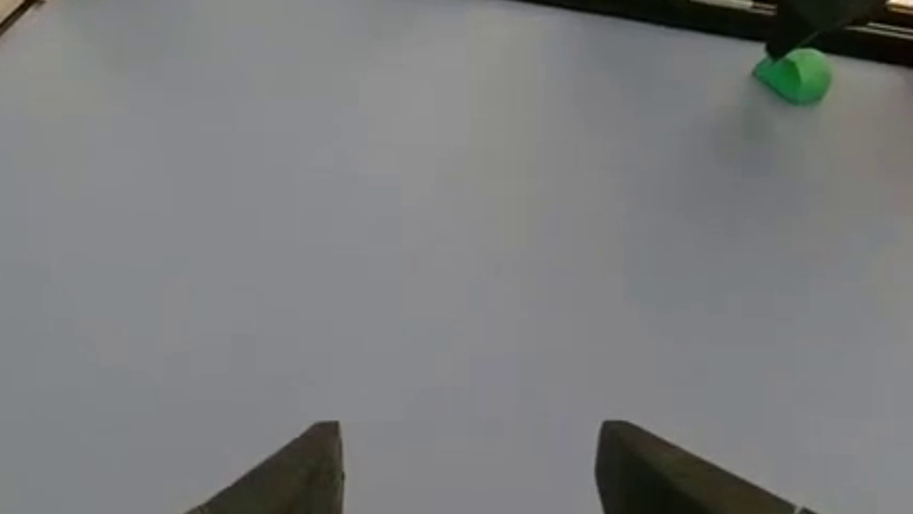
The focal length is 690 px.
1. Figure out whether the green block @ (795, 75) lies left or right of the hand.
Right.
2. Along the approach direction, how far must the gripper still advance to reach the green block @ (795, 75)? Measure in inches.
13.5 in.
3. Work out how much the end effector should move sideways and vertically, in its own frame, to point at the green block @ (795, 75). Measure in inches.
Right by 8.9 in, up by 2.2 in.
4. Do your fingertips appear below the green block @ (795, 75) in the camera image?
Yes.
